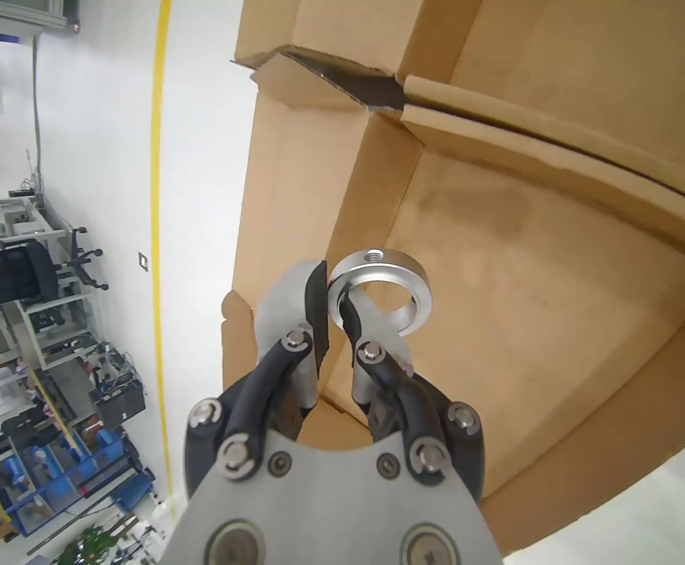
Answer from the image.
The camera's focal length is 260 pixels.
- Camera distance of pixel 410,198? Use a full sentence.
- Pixel 410,198 has a depth from the camera of 0.20 m.
- Camera distance of pixel 58,201? Use a full sentence.
- Pixel 58,201 has a depth from the camera of 2.44 m.
- Camera distance of pixel 564,437? Use a full sentence.
- Pixel 564,437 has a depth from the camera of 0.19 m.
- Camera distance of pixel 215,361? Use a full sentence.
- Pixel 215,361 has a depth from the camera of 1.80 m.
- Camera distance of pixel 519,147? Use a full sentence.
- Pixel 519,147 has a depth from the camera of 0.11 m.
- Camera distance of pixel 78,377? Use a full sentence.
- Pixel 78,377 has a depth from the camera of 2.87 m.
